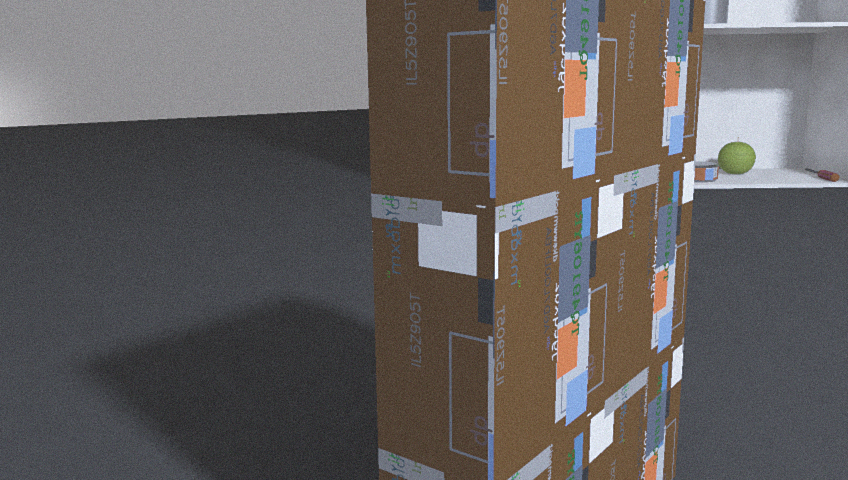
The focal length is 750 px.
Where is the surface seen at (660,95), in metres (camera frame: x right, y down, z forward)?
(0.108, -0.066, 0.344)

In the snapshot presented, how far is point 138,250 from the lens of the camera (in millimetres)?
1027

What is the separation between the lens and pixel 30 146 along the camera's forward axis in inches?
106.43

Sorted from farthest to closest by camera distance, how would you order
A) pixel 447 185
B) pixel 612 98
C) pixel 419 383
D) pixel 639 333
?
pixel 639 333 > pixel 612 98 > pixel 419 383 > pixel 447 185

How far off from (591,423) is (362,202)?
3.603 feet

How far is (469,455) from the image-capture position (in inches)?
10.52

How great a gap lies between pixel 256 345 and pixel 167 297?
0.650 ft

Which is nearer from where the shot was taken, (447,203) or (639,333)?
(447,203)

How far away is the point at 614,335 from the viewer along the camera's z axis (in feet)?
1.10

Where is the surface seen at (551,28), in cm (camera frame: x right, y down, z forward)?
(4.4, -7.2, 25.7)

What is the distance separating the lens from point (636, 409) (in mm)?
368

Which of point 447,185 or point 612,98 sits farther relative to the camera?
point 612,98

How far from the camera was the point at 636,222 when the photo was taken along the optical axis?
339mm

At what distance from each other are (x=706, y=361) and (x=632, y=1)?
38.4cm

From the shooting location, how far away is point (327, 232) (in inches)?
44.50

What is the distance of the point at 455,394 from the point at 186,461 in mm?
259

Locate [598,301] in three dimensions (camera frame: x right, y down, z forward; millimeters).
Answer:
(73, 26, 316)

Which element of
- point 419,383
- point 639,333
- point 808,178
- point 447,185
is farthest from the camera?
point 808,178

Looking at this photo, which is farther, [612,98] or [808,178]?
[808,178]

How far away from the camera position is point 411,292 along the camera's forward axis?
270 mm

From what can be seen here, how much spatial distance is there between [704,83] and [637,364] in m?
1.52

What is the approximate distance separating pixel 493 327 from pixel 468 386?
2.6cm

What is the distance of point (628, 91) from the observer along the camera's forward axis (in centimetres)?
31.5
